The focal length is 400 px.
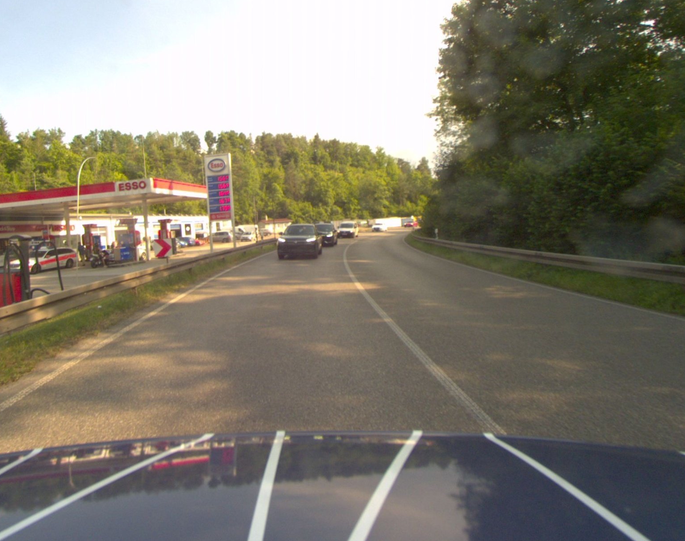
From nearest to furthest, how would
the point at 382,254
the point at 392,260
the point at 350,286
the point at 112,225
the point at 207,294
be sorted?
the point at 207,294 → the point at 350,286 → the point at 392,260 → the point at 382,254 → the point at 112,225

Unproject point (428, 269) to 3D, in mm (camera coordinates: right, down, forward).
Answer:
(2900, -101, 15270)

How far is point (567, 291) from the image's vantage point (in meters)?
10.2

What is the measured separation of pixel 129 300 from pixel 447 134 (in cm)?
4149

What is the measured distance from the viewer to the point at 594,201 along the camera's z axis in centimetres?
1219

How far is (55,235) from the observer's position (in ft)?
108

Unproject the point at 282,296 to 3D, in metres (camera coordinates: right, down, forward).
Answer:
(-1.50, 0.59, 9.48)

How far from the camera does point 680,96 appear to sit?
1463 centimetres

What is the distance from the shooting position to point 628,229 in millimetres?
12060

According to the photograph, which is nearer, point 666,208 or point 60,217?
point 666,208

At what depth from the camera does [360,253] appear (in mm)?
23015

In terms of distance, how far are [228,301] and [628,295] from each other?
7945mm

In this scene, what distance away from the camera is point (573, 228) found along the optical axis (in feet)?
42.7

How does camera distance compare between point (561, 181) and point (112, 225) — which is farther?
point (112, 225)

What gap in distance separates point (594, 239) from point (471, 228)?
24.4 feet

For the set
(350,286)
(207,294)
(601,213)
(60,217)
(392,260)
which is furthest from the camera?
(60,217)

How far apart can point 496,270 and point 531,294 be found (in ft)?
12.3

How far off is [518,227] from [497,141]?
15.3m

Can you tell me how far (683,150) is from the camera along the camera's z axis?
11593 millimetres

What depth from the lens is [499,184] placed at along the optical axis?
18.5m

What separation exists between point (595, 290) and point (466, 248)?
324 inches

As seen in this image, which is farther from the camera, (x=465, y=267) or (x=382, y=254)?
(x=382, y=254)

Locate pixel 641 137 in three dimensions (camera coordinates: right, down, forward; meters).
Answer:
(8.87, -4.11, 13.53)
